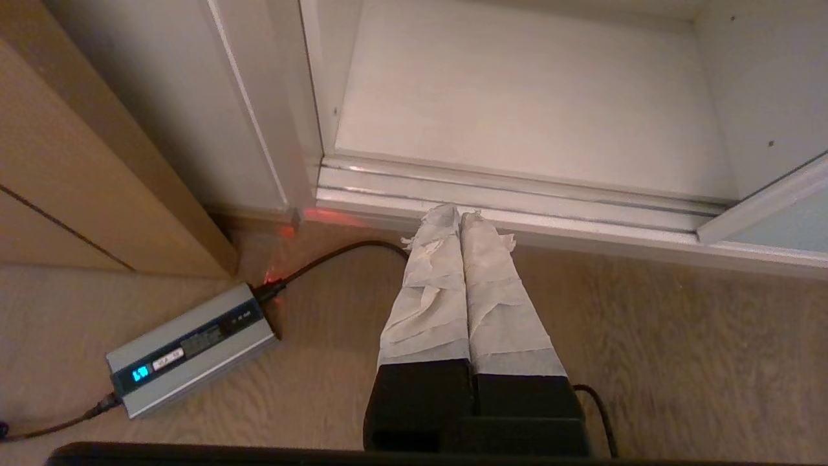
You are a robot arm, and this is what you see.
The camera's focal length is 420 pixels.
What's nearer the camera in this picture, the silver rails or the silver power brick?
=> the silver power brick
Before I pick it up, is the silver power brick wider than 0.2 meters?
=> no
